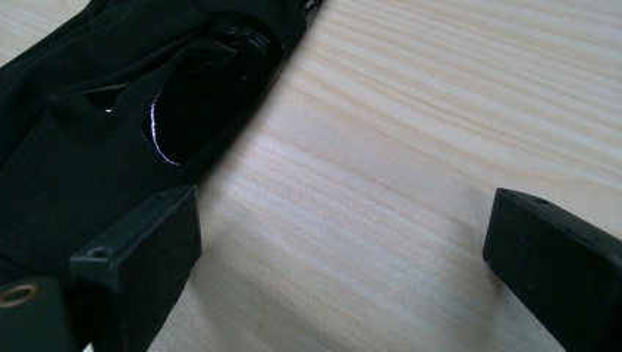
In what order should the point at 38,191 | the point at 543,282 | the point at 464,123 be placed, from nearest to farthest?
the point at 543,282, the point at 38,191, the point at 464,123

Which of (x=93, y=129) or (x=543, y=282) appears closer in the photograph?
(x=543, y=282)

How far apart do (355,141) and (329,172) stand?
0.017 metres

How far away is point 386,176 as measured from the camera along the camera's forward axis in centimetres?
11.5

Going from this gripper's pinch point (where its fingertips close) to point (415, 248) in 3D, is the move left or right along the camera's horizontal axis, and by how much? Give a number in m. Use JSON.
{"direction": "right", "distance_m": 0.025}

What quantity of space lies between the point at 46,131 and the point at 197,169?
0.172 ft

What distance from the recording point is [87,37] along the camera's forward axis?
0.395 feet

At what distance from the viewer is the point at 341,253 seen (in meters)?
0.103

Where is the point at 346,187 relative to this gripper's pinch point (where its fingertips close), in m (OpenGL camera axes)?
(0.004, 0.003, -0.001)

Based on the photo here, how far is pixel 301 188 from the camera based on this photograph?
0.371 ft

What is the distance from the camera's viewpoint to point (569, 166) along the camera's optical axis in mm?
116

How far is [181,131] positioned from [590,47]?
6.95 inches

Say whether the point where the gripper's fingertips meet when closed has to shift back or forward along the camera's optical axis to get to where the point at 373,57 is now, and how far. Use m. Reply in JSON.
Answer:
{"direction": "forward", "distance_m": 0.029}

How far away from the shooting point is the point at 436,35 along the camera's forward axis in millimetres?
147

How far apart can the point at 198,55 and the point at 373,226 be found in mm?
85

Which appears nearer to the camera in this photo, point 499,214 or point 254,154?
point 499,214

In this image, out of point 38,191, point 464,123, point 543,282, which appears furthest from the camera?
point 464,123

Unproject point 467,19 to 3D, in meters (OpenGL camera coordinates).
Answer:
(0.075, 0.075, -0.152)

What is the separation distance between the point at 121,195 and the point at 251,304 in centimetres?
5.0

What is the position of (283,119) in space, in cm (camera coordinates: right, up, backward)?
(-1.1, 2.2, -12.7)

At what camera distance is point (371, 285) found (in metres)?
0.098

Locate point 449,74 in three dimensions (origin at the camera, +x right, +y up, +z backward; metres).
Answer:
(0.060, 0.044, -0.137)

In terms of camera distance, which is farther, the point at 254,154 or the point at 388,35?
the point at 388,35

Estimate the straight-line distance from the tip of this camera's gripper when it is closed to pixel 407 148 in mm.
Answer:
33

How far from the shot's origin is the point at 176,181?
0.097m

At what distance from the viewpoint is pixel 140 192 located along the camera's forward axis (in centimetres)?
9.4

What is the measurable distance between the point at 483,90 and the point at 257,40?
0.094 meters
